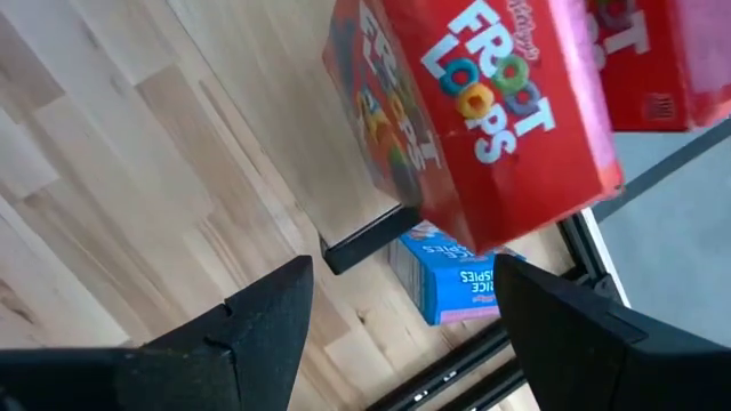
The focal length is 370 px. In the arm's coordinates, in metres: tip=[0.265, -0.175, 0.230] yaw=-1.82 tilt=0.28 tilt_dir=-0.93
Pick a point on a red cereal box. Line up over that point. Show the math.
Red cereal box: at (465, 74)
Going straight down, the gripper lands at: (371, 226)
Offset right in the picture ≈ 0.002 m
Offset up in the picture ≈ 0.049 m
Picture right, in the arm's axes = (cos(yaw), sin(yaw)) = (cos(-1.82), sin(-1.82)) = (-0.247, -0.969)
Picture up, in the arm's axes = (-sin(yaw), cos(yaw)) = (0.969, -0.247)
Move = offset right × picture right + offset up × picture up = 0.002 × (-0.247, -0.969) + 0.049 × (0.969, -0.247) = (0.047, -0.014) m
Target = tip + move = (0.265, -0.175) + (0.047, -0.014) = (0.312, -0.189) m
Distance to move = √(0.047² + (-0.014)²) = 0.049 m
Lined up to begin with (within 0.02 m)? 0.049 ≥ 0.02, so no
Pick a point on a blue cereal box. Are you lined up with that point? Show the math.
Blue cereal box: at (446, 274)
Going straight down, the gripper lands at: (371, 226)
Offset right in the picture ≈ 0.060 m
Offset up in the picture ≈ -0.047 m
Picture right, in the arm's axes = (cos(yaw), sin(yaw)) = (cos(-1.82), sin(-1.82)) = (-0.247, -0.969)
Picture up, in the arm's axes = (-sin(yaw), cos(yaw)) = (0.969, -0.247)
Move = offset right × picture right + offset up × picture up = 0.060 × (-0.247, -0.969) + (-0.047) × (0.969, -0.247) = (-0.060, -0.047) m
Target = tip + move = (0.265, -0.175) + (-0.060, -0.047) = (0.205, -0.222) m
Distance to move = √((-0.060)² + (-0.047)²) = 0.076 m
Lined up (within 0.02 m)? 0.076 ≥ 0.02, so no
